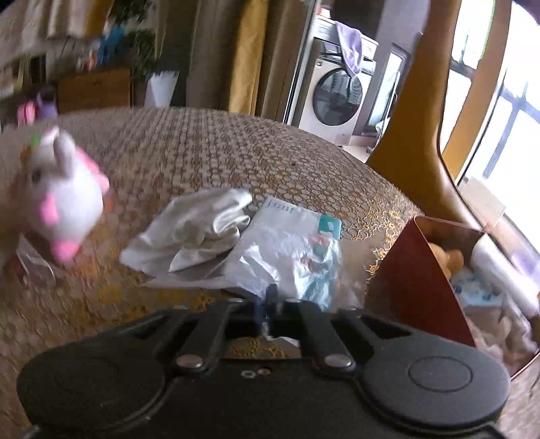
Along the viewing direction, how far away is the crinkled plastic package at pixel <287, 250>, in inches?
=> 7.8 inches
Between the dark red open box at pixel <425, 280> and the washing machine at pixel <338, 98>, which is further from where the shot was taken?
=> the washing machine
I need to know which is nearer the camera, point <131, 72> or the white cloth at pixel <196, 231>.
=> the white cloth at pixel <196, 231>
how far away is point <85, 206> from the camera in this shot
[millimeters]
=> 166 millimeters
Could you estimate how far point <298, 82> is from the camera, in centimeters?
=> 139.3 centimeters
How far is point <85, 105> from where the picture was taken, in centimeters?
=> 114.0 centimeters
